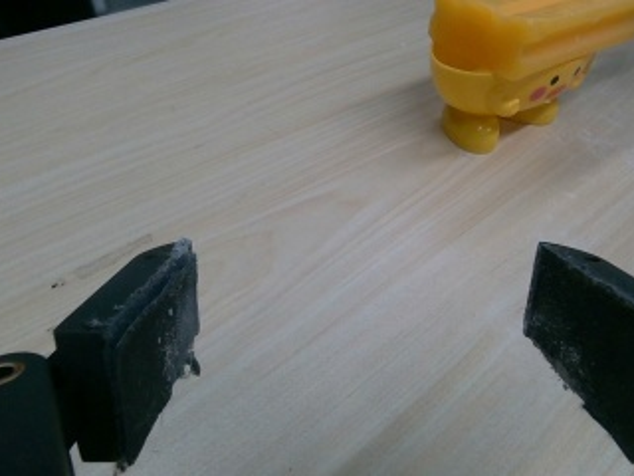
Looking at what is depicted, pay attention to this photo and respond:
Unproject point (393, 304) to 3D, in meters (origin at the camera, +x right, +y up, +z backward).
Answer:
(0.036, -0.031, -0.203)

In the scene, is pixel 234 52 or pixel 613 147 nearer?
pixel 613 147

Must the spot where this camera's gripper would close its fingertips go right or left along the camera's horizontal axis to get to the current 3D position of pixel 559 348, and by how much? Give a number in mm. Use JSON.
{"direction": "right", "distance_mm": 38}

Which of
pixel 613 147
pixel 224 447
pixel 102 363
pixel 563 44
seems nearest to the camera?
pixel 102 363

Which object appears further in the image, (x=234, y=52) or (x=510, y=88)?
(x=234, y=52)

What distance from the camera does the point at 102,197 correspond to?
0.251 meters

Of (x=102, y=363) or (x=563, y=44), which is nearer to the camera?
(x=102, y=363)

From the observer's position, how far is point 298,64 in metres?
0.360

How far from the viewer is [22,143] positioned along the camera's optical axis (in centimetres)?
28.5

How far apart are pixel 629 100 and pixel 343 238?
27.1cm

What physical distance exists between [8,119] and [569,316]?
1.174ft

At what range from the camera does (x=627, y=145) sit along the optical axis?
28.7 centimetres

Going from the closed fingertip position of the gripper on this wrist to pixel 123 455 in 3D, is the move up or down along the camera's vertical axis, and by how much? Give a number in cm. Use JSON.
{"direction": "down", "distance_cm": 2.7}

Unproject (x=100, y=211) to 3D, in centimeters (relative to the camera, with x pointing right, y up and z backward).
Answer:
(-12.2, 1.5, -24.4)

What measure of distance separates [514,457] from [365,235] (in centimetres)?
12.1

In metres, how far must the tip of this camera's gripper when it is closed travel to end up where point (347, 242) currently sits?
0.116

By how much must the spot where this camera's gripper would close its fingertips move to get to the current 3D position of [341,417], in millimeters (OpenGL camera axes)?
(-2, -63, -55)

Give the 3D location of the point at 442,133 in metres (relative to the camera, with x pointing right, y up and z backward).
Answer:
(0.087, 0.072, -0.294)

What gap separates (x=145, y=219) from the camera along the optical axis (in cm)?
23.9

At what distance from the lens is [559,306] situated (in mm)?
86

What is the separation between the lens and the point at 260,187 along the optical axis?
0.257 m

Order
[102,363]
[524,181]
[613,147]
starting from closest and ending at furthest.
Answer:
[102,363]
[524,181]
[613,147]

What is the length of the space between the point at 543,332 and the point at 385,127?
0.229 meters

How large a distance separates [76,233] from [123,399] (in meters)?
0.196

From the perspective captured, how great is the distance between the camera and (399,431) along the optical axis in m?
0.165

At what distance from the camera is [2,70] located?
1.144 ft

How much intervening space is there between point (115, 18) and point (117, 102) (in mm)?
158
